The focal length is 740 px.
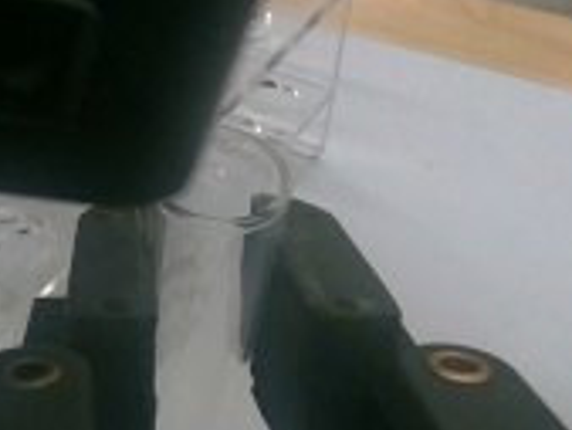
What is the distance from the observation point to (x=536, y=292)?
0.785ft

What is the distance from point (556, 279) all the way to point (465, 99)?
3.66 inches

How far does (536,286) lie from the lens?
0.793 feet

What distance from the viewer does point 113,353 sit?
0.077 metres

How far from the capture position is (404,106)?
0.999ft

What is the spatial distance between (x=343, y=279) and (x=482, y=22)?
0.340 metres

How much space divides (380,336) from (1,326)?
80 millimetres

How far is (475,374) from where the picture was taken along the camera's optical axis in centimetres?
7.9

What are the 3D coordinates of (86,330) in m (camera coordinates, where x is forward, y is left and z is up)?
(0.077, 0.022, -0.012)

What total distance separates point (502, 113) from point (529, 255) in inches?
2.96

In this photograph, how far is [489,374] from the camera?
0.079 m

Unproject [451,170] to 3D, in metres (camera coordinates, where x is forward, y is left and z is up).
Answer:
(0.278, -0.057, 0.015)

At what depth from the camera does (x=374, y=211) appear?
25.9 cm

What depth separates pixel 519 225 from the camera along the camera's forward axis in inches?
10.28

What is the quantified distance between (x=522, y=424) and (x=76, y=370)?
0.042 m

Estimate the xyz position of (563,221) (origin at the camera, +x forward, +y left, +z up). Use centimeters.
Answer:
(26.4, -8.9, -0.3)

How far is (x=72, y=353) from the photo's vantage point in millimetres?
72
